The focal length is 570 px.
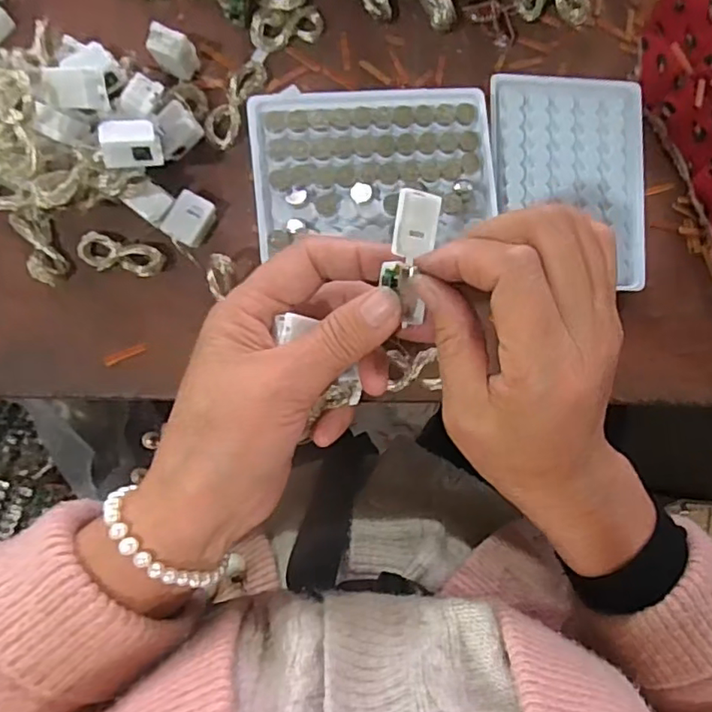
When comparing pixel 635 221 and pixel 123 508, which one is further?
pixel 635 221

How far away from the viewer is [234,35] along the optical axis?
36.8cm

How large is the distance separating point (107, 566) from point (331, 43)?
1.030 feet

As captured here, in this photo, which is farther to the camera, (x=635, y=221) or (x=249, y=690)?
(x=635, y=221)

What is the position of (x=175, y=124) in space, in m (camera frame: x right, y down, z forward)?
(-0.095, -0.126, 0.348)

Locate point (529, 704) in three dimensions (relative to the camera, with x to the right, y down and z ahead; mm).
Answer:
(67, 133, 199)

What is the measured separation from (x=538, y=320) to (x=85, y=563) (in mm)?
201

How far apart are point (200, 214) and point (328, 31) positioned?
13.9 centimetres

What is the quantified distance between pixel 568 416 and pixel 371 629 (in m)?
0.133

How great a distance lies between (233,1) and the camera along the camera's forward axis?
360mm

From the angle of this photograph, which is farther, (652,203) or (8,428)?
(8,428)

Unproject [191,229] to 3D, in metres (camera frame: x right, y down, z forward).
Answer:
(-0.087, -0.068, 0.342)

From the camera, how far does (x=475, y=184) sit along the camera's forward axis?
32.6 centimetres

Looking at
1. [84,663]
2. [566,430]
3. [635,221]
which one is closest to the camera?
[566,430]

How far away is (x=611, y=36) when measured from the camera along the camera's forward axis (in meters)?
0.366

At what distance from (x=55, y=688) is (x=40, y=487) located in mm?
383

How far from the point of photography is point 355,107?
329 mm

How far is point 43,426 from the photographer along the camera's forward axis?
516 millimetres

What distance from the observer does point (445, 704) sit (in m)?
0.212

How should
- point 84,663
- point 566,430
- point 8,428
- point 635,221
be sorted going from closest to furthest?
point 566,430 → point 84,663 → point 635,221 → point 8,428

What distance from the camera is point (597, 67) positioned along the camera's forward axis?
365mm

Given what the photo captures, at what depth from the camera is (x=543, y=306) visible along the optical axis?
0.200m

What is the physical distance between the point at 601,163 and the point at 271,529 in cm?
31.9
